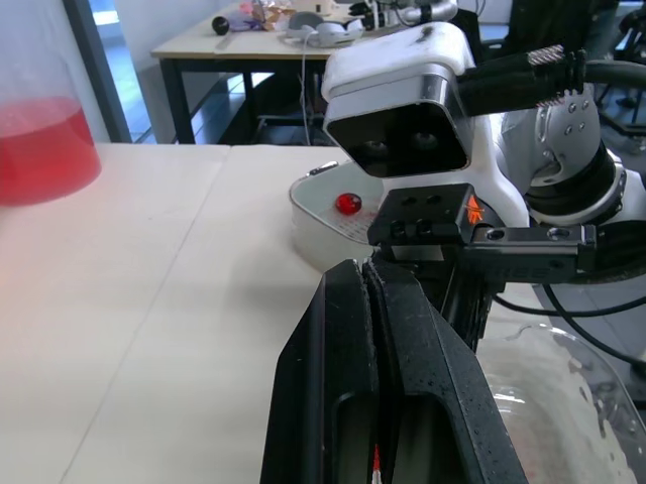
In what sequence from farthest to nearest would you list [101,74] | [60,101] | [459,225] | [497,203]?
1. [101,74]
2. [60,101]
3. [497,203]
4. [459,225]

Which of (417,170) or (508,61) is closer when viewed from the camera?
(508,61)

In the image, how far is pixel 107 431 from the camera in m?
0.290

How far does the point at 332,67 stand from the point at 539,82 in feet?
0.198

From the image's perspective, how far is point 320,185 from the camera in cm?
46.5

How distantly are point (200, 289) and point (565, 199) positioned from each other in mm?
331

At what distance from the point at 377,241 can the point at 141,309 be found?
0.320 metres

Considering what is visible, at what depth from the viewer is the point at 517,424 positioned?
296 mm

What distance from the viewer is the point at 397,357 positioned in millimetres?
61

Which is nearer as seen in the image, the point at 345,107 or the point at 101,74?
the point at 345,107

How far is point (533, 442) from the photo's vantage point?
286mm

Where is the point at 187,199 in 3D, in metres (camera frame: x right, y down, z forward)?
(-0.190, -0.061, 0.550)

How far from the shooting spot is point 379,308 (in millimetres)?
71

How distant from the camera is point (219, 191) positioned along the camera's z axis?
1.857ft

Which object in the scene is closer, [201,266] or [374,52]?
[374,52]

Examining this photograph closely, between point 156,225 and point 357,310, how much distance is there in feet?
1.584

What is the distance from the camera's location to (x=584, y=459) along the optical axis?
0.277 meters

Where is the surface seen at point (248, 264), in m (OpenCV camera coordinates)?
(-0.084, 0.024, 0.438)

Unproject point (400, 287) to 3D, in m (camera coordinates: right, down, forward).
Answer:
(0.014, 0.008, 0.075)

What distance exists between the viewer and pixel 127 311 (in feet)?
1.264

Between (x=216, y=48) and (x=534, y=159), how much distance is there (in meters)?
1.155

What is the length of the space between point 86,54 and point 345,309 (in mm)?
1237

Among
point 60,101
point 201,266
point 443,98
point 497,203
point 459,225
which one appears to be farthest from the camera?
point 60,101
